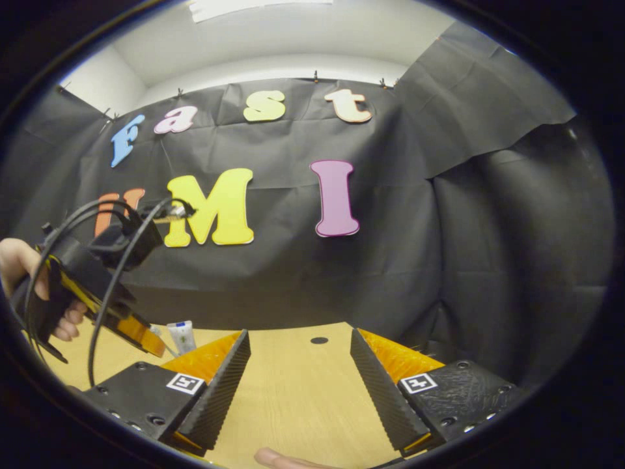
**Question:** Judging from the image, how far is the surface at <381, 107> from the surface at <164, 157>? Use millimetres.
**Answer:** 1071 millimetres

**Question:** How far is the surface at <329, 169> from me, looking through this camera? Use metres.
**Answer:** Somewhere near 0.770 metres.

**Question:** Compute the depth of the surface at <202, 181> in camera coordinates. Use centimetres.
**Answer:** The camera is 71.7 centimetres from the surface at <202, 181>.

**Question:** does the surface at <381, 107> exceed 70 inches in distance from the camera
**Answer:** nope

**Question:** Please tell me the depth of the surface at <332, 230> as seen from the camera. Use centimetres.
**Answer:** It's roughly 75.0 centimetres from the lens.

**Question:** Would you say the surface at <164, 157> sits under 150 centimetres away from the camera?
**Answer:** yep

